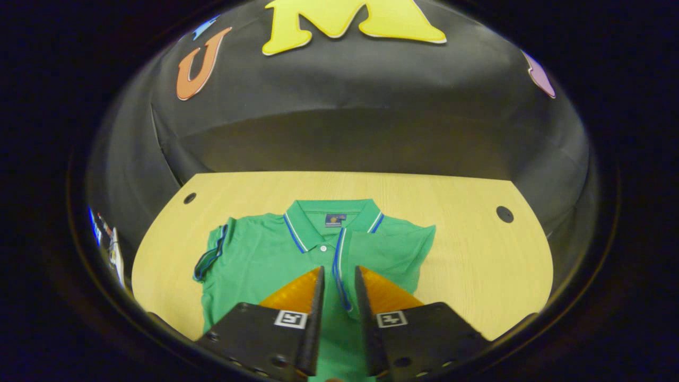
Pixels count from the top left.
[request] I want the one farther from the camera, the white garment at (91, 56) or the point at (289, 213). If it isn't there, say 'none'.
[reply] none
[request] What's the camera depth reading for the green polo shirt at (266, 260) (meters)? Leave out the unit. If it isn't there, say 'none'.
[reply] 0.229
